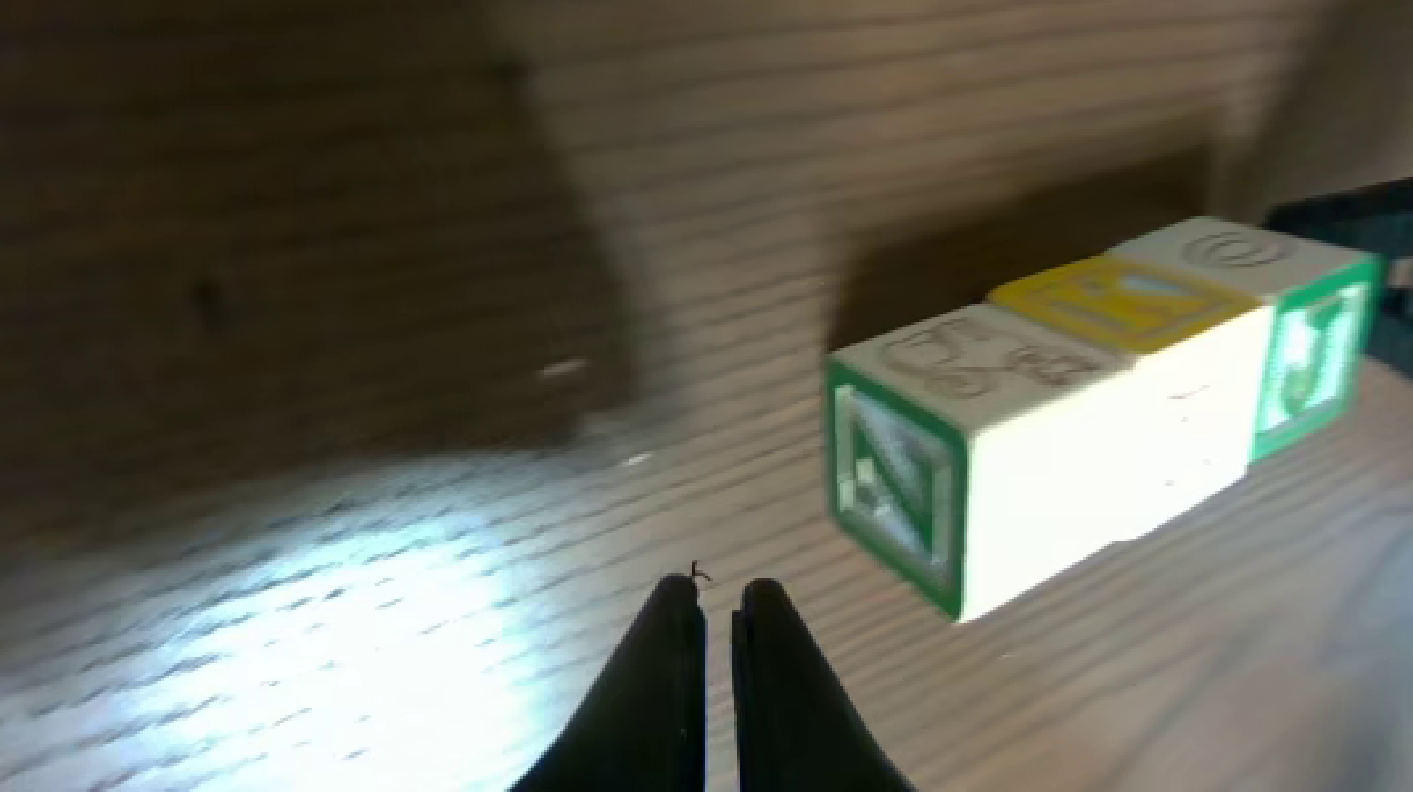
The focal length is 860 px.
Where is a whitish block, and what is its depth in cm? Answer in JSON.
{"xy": [1313, 281], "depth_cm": 13.0}
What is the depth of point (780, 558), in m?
0.134
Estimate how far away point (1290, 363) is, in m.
0.133
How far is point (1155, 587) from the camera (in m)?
0.198
